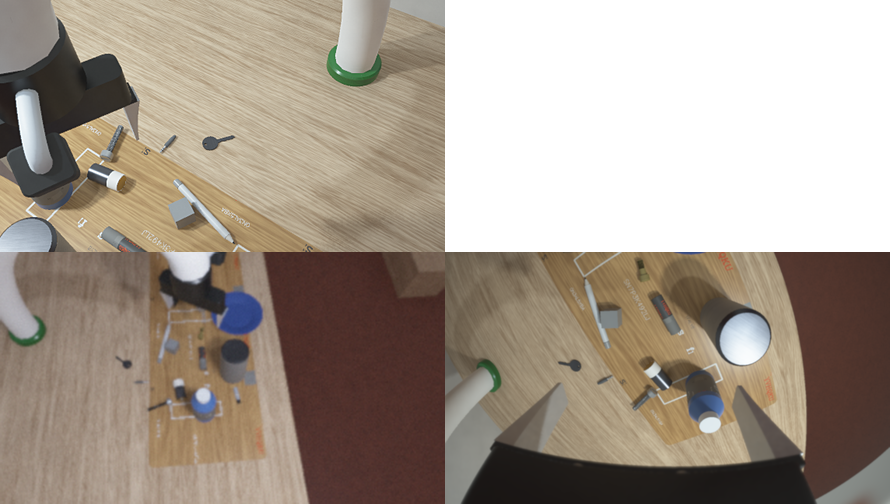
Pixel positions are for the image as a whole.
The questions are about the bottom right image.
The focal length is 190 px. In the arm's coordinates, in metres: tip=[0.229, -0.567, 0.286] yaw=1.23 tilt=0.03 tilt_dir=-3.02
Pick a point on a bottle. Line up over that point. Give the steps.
Bottle: pixel (704, 400)
Going straight down, the gripper lands at: (661, 319)
Gap right in the image: about 0.065 m
Gap up in the image: about -0.095 m
Image right, in the arm's axes = (cos(yaw), sin(yaw)) = (cos(1.23), sin(1.23)) = (0.334, 0.942)
Image up, in the arm's axes = (-sin(yaw), cos(yaw)) = (-0.942, 0.334)
Move = gap right * image right + gap up * image up = 0.065 * (0.334, 0.942) + (-0.095) * (-0.942, 0.334) = (0.111, 0.029) m
Goal = tip + move = (0.229, -0.567) + (0.111, 0.029) = (0.340, -0.538) m
Length of the move = sqrt(0.111^2 + 0.029^2) = 0.115 m
Lined up already (within 0.02 m)? 0.115 >= 0.02, so no
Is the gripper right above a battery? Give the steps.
Battery: pixel (666, 314)
Going straight down, the gripper lands at: (661, 319)
Gap right in the image: about 0.007 m
Gap up in the image: about 0.012 m
Image right, in the arm's axes = (cos(yaw), sin(yaw)) = (cos(1.23), sin(1.23)) = (0.334, 0.942)
Image up, in the arm's axes = (-sin(yaw), cos(yaw)) = (-0.942, 0.334)
Move = gap right * image right + gap up * image up = 0.007 * (0.334, 0.942) + 0.012 * (-0.942, 0.334) = (-0.009, 0.011) m
Goal = tip + move = (0.229, -0.567) + (-0.009, 0.011) = (0.220, -0.556) m
Length of the move = sqrt((-0.009)^2 + 0.011^2) = 0.014 m
Lined up (within 0.02 m)? 0.014 < 0.02, so yes
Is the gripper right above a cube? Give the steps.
Cube: pixel (611, 318)
Going straight down, the gripper lands at: (661, 319)
Gap right in the image: about -0.075 m
Gap up in the image: about 0.009 m
Image right, in the arm's axes = (cos(yaw), sin(yaw)) = (cos(1.23), sin(1.23)) = (0.334, 0.942)
Image up, in the arm's axes = (-sin(yaw), cos(yaw)) = (-0.942, 0.334)
Move = gap right * image right + gap up * image up = -0.075 * (0.334, 0.942) + 0.009 * (-0.942, 0.334) = (-0.034, -0.068) m
Goal = tip + move = (0.229, -0.567) + (-0.034, -0.068) = (0.195, -0.635) m
Length of the move = sqrt((-0.034)^2 + (-0.068)^2) = 0.076 m
Lined up (within 0.02 m)? 0.076 >= 0.02, so no
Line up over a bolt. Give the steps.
Bolt: pixel (643, 271)
Going straight down, the gripper lands at: (661, 319)
Gap right in the image: about -0.027 m
Gap up in the image: about 0.077 m
Image right, in the arm's axes = (cos(yaw), sin(yaw)) = (cos(1.23), sin(1.23)) = (0.334, 0.942)
Image up, in the arm's axes = (-sin(yaw), cos(yaw)) = (-0.942, 0.334)
Move = gap right * image right + gap up * image up = -0.027 * (0.334, 0.942) + 0.077 * (-0.942, 0.334) = (-0.082, 0.000) m
Goal = tip + move = (0.229, -0.567) + (-0.082, 0.000) = (0.147, -0.567) m
Length of the move = sqrt((-0.082)^2 + 0.000^2) = 0.082 m
Lined up already (within 0.02 m)? 0.082 >= 0.02, so no
